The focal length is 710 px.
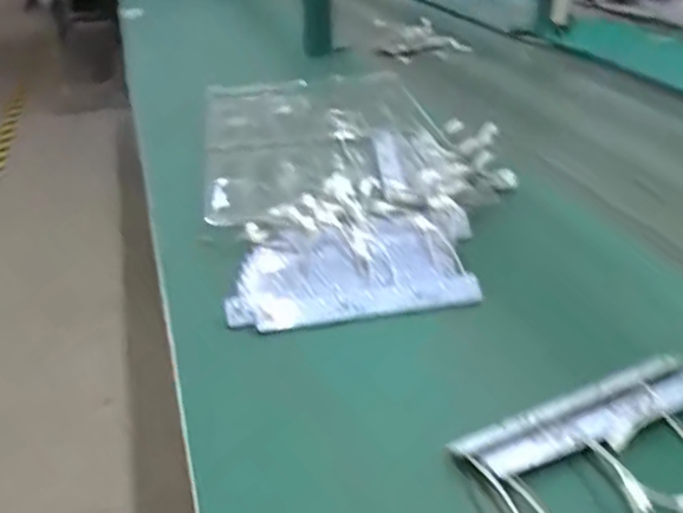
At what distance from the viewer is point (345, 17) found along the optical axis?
4.646ft

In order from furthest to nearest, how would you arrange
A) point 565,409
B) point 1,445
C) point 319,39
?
point 1,445 > point 319,39 > point 565,409

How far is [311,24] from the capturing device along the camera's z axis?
142.4 cm

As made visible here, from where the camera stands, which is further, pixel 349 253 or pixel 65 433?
pixel 65 433

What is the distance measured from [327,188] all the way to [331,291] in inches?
6.38

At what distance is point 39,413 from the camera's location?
1.62m

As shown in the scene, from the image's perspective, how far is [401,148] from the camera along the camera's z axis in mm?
877

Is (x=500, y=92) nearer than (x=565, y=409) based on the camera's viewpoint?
No

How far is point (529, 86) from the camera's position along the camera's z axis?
146.8cm

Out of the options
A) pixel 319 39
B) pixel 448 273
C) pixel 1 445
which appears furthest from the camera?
pixel 1 445

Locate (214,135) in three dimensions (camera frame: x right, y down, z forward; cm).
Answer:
(-17.7, -16.8, 98.2)

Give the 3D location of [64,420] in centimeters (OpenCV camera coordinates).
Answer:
(-63.7, 37.6, 162.4)

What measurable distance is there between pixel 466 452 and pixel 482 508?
3.5 cm

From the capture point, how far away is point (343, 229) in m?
0.67

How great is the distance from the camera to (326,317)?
605 mm

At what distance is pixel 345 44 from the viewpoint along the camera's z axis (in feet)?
4.75

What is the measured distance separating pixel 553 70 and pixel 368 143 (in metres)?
0.70

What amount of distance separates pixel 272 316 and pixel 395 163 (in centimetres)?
30.3

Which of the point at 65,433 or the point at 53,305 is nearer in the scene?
the point at 65,433

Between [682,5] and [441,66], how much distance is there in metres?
0.62

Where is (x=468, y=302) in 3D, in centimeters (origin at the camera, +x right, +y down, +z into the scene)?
(11.1, 4.0, 61.9)

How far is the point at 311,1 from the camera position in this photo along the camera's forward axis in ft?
4.65

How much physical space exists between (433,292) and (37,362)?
1405 mm
